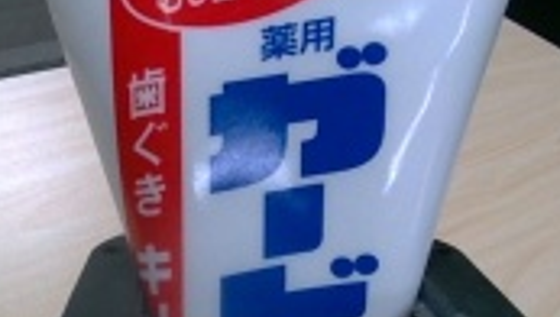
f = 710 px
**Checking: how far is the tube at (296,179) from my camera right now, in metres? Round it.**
Estimated at 0.08 metres.

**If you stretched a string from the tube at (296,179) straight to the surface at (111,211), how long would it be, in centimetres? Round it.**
~24 centimetres

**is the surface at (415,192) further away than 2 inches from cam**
yep

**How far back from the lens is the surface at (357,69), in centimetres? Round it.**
7 centimetres from the camera.

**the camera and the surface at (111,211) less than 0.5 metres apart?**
yep

